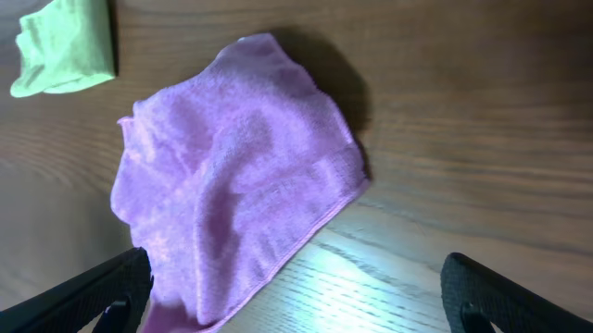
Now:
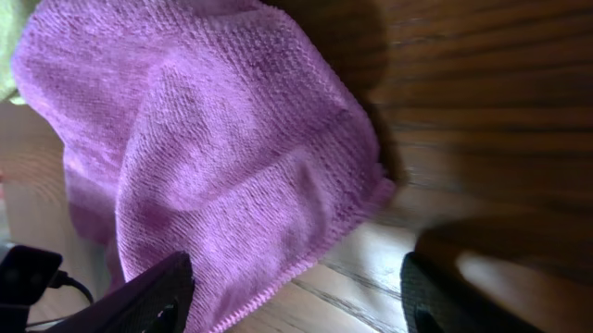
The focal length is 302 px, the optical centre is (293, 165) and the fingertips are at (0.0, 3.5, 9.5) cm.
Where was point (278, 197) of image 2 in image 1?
[302, 186]
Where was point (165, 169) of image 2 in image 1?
[236, 168]
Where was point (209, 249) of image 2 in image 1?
[246, 218]
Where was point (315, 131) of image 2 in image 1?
[333, 153]
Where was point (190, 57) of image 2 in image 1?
[279, 112]
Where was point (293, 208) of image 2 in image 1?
[313, 191]
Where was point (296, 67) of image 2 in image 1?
[333, 125]
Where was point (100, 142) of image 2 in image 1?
[182, 145]
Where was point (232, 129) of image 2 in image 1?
[289, 148]
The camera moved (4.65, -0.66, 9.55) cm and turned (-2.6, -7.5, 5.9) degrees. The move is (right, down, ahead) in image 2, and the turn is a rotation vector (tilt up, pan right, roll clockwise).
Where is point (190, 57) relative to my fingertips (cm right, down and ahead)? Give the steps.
In image 1: (279, 112)
Lens distortion: small
Without the rotation = (279, 112) rotated by (2.6, 7.5, -5.9) degrees = (312, 97)
Parallax in x = 312 - 190 = 122 px
Pixels from centre = 312 - 293 = 19 px
Depth = (focal length * move right - pixels from centre * move ahead) / parallax = (302 * 4.65 - 19 * 9.55) / 122 = (1404.3 - 181.45) / 122 = 1222.85 / 122 = 10.0 cm
Right of the camera = (x - centre x) * depth / focal length = (190 - 293) * 10.0 / 302 = -3.4 cm
Down from the camera = (y - centre y) * depth / focal length = (57 - 165) * 10.0 / 302 = -3.6 cm
Offset = (right, down, depth) - fingertips = (-3.4, -3.6, 10.0) - (0.0, 3.5, 9.5) = (-3.4, -7.1, 0.5) cm
Between the fingers? no
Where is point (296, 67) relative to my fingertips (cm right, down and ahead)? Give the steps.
In image 1: (333, 125)
Lens distortion: small
Without the rotation = (333, 125) rotated by (2.6, 7.5, -5.9) degrees = (369, 104)
Parallax in x = 369 - 296 = 73 px
Pixels from centre = 369 - 293 = 76 px
Depth = (focal length * move right - pixels from centre * move ahead) / parallax = (302 * 4.65 - 76 * 9.55) / 73 = (1404.3 - 725.8) / 73 = 678.5 / 73 = 9.3 cm
Right of the camera = (x - centre x) * depth / focal length = (296 - 293) * 9.3 / 302 = 0.1 cm
Down from the camera = (y - centre y) * depth / focal length = (67 - 165) * 9.3 / 302 = -3.0 cm
Offset = (right, down, depth) - fingertips = (0.1, -3.0, 9.3) - (0.0, 3.5, 9.5) = (0.1, -6.5, -0.2) cm
Between the fingers? no
